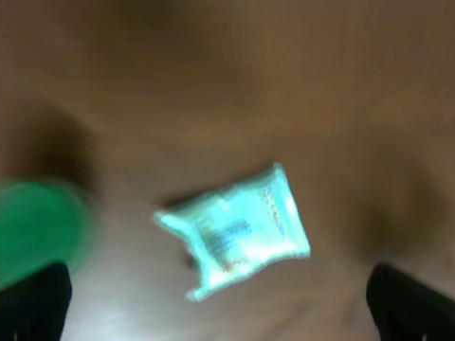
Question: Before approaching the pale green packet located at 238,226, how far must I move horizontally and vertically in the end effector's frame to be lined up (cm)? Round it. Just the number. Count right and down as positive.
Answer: 2, 11

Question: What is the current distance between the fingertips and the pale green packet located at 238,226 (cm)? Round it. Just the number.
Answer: 20

